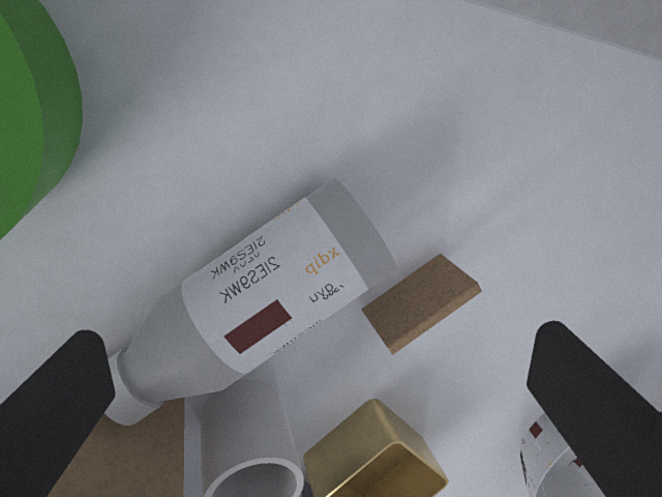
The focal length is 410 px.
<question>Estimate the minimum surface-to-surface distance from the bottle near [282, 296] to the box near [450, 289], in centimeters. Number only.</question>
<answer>3</answer>
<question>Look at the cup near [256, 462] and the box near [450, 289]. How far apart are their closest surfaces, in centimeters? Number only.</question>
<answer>7</answer>
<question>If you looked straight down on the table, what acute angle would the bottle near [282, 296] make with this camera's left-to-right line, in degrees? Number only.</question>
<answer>30</answer>
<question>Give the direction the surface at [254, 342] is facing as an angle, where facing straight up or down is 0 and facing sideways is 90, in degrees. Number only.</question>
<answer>4</answer>
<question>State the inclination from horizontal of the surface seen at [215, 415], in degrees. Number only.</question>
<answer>90</answer>
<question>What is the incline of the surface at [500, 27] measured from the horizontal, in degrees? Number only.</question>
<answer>0</answer>
